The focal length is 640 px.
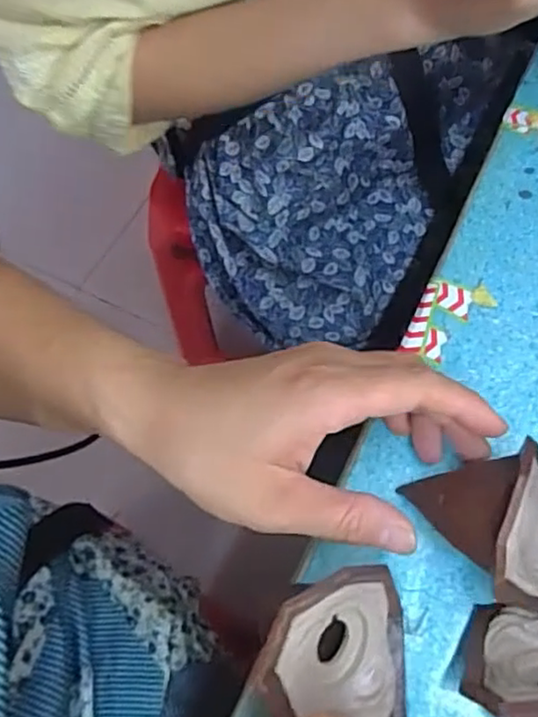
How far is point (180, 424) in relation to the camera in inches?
10.41

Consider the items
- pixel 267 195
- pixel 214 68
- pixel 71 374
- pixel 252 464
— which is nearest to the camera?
pixel 252 464

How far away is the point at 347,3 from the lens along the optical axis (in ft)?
0.865

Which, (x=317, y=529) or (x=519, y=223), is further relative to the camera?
(x=519, y=223)

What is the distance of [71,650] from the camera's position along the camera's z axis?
42.1cm

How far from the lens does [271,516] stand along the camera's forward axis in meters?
0.261

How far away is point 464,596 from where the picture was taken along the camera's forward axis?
0.289 m

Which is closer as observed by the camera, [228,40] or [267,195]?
[228,40]

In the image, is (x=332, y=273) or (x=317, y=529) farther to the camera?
(x=332, y=273)

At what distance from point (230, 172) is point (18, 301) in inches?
8.51

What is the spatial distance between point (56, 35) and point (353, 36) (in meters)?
0.164

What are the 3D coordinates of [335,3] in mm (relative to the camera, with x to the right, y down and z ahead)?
(29, -162, 268)

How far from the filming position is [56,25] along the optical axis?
33.0cm

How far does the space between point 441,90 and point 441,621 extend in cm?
41.0

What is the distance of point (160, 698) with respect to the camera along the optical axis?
0.426 meters

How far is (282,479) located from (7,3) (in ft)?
0.914

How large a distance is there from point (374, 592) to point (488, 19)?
23.0cm

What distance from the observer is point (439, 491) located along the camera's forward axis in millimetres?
284

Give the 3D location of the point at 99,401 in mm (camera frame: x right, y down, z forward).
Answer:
(-68, 15, 286)

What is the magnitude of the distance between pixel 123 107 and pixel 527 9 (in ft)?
0.779

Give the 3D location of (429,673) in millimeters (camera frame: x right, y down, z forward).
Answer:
(68, 127, 282)

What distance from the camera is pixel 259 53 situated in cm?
30.4

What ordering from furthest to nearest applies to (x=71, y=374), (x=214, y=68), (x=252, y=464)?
(x=214, y=68), (x=71, y=374), (x=252, y=464)
